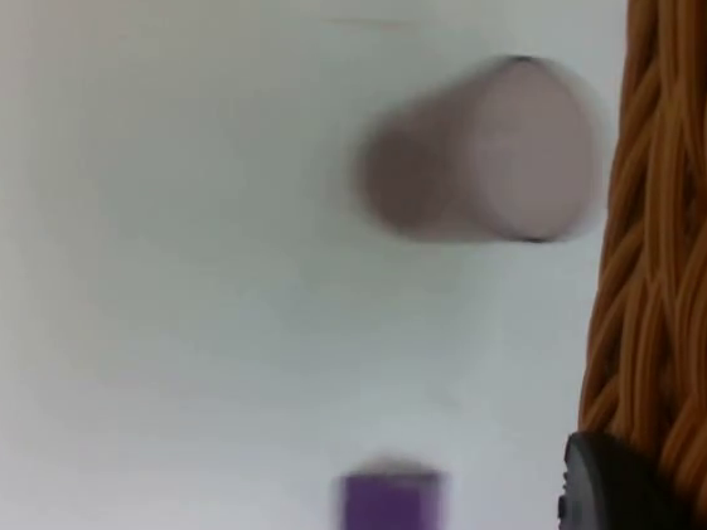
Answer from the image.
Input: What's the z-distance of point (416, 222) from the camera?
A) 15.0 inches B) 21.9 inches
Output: A
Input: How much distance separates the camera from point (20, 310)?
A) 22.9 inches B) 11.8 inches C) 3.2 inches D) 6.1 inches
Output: B
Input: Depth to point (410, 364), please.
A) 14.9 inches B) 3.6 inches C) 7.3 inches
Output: A
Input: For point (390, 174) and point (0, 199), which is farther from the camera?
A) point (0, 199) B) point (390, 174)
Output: B
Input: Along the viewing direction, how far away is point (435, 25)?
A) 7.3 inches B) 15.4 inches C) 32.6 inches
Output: B
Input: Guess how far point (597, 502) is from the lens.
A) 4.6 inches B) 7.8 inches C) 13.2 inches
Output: A
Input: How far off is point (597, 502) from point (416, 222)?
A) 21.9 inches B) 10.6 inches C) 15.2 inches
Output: B
